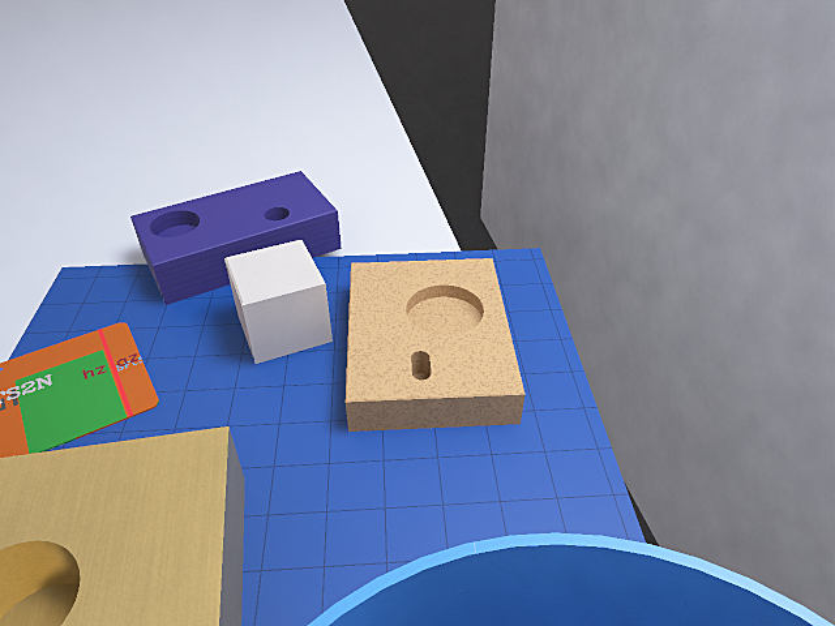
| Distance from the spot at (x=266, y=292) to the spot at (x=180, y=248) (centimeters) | 6.2 cm |
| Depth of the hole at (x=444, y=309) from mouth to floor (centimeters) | 0.6 cm |
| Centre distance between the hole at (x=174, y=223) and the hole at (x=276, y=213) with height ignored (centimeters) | 4.5 cm |
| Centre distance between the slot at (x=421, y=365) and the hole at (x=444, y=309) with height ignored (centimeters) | 3.2 cm |
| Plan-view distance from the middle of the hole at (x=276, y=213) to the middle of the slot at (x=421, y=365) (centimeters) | 11.2 cm |
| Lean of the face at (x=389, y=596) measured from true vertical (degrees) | 1 deg |
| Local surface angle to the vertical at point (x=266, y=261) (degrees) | 90 deg |
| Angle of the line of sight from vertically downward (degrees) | 49 deg |
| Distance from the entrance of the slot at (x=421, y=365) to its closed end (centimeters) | 1.1 cm |
